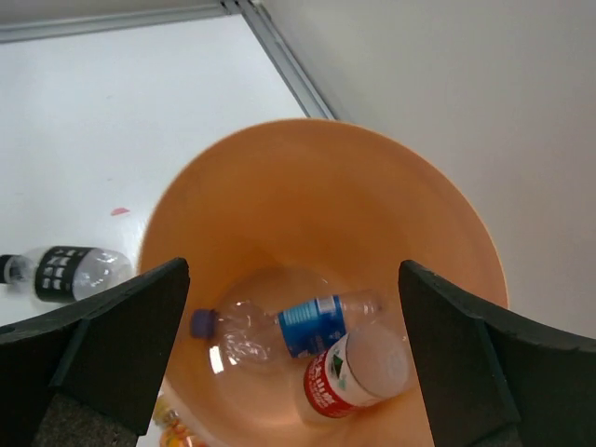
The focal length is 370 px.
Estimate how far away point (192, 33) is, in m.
0.66
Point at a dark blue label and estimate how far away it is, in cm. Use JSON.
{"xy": [313, 325], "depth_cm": 34.5}
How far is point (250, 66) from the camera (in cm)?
64.8
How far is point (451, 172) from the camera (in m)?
0.44
